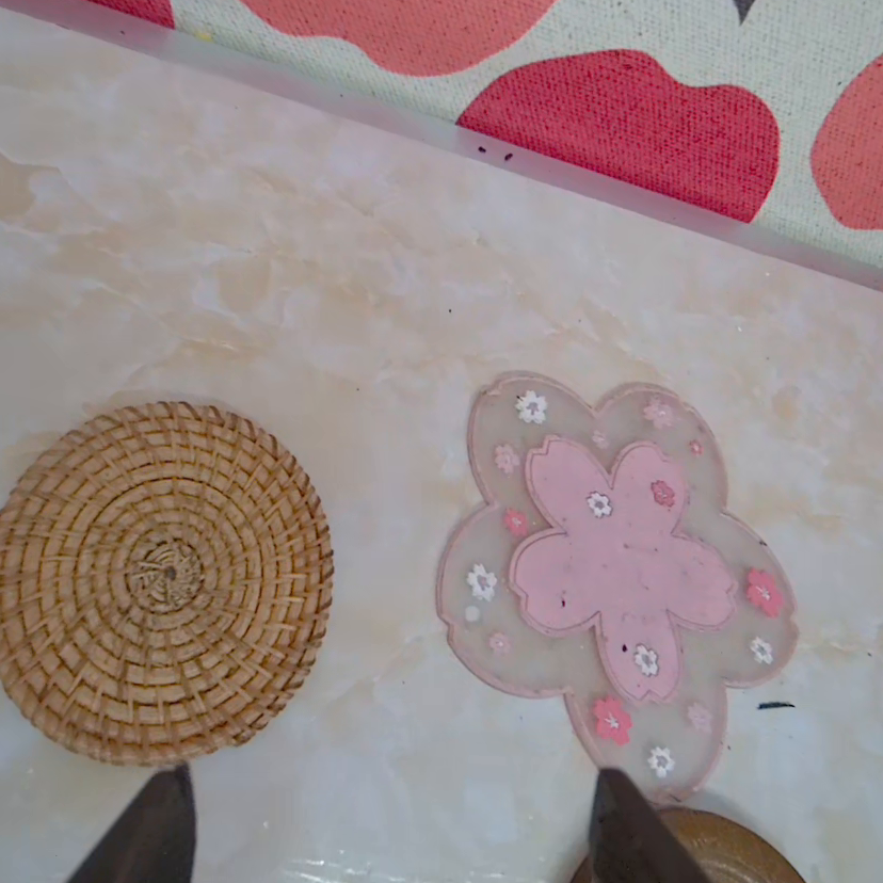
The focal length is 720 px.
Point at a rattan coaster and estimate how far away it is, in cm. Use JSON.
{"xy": [160, 555], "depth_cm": 23.2}
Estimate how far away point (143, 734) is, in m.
0.209
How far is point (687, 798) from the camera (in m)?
0.252
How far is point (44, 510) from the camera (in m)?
0.227
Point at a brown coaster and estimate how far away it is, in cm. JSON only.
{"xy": [757, 879], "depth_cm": 24.0}
